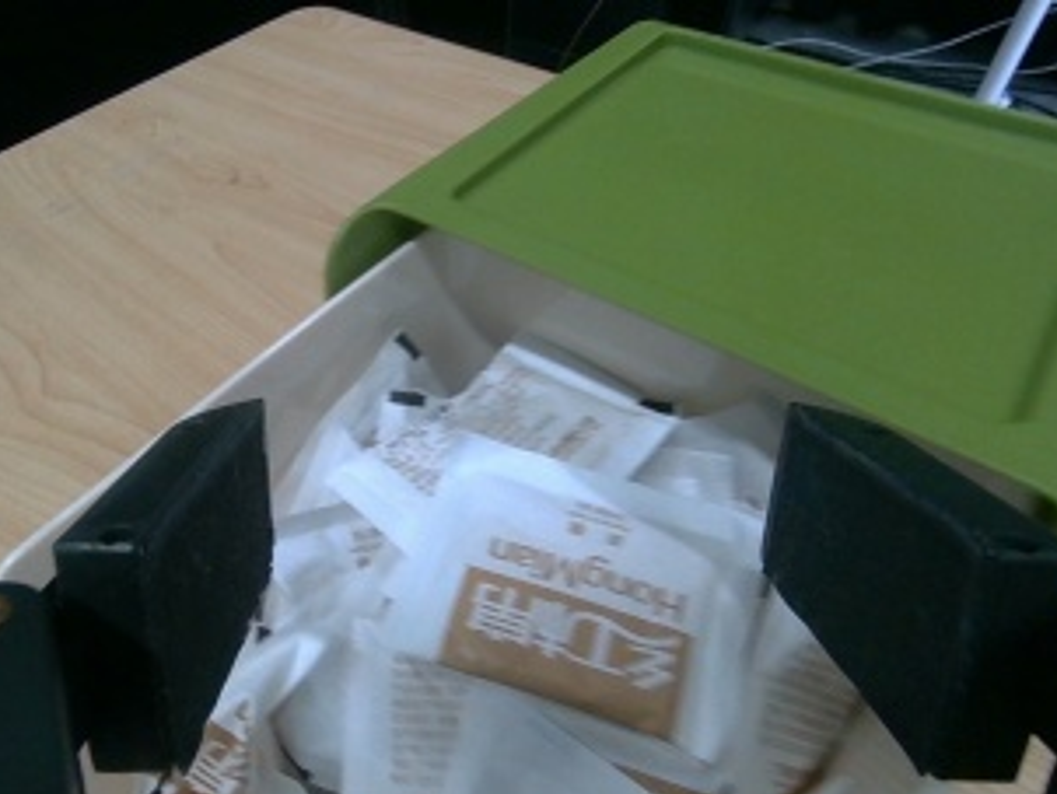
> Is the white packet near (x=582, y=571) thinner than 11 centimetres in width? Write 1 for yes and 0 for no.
1
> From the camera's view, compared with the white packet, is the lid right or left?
right
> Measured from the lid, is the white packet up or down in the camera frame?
down
